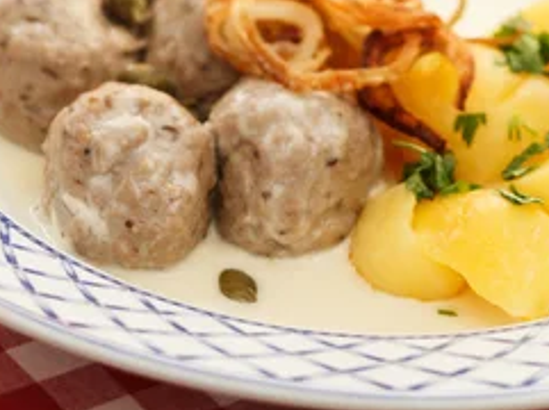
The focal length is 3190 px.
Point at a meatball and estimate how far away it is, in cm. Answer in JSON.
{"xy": [128, 176], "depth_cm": 65.7}
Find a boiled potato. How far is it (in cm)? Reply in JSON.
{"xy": [481, 99], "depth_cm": 70.1}
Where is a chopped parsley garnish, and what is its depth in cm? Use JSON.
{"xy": [547, 146], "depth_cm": 69.0}
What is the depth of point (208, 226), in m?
0.677
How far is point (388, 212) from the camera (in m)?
0.674
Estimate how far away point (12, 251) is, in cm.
63.5
